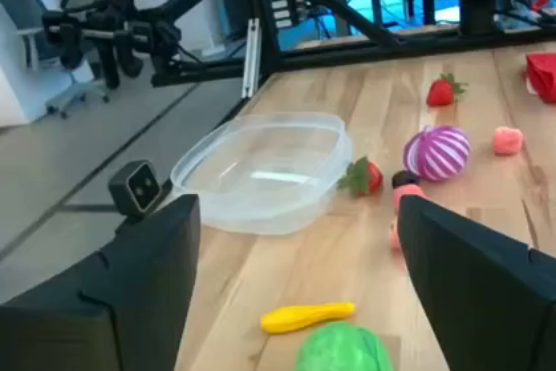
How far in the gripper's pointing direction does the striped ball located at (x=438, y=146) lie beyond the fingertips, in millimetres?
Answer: 267mm
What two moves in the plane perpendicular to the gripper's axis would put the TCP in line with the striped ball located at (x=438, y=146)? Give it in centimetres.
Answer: right 14.0cm / down 8.7cm
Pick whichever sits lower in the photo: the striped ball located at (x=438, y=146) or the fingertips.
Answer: the fingertips
